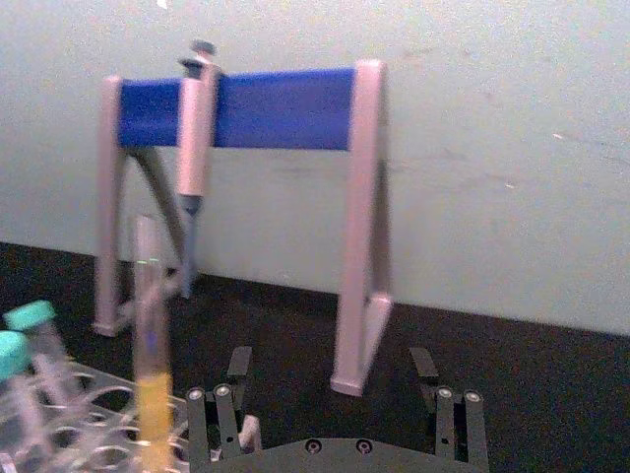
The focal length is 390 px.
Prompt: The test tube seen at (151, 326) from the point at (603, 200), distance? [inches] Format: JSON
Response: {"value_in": 16.6}

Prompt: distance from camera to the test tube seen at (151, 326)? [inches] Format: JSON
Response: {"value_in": 8.8}

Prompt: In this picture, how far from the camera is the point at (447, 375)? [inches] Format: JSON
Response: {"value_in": 14.0}

